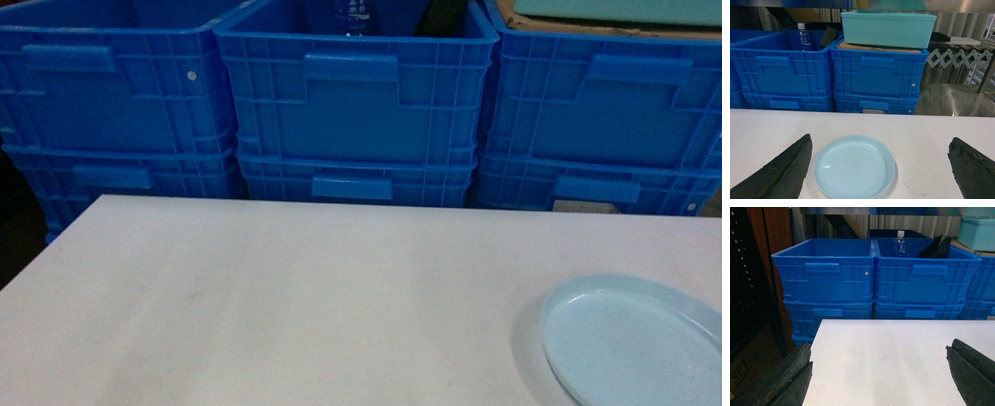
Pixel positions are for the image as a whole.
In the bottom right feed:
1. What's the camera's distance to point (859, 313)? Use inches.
approximately 23in
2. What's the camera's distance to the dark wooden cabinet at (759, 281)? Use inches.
approximately 35in
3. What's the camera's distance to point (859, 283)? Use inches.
approximately 21in
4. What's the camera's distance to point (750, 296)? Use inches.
approximately 33in
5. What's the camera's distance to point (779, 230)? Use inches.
approximately 32in
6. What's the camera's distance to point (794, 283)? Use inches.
approximately 21in
